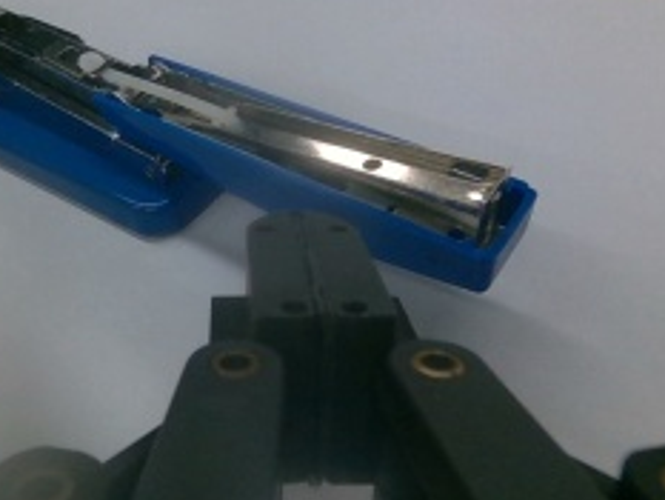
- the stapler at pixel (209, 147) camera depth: 0.15 m
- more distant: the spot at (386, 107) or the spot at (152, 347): the spot at (386, 107)
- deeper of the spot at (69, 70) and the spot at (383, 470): the spot at (69, 70)
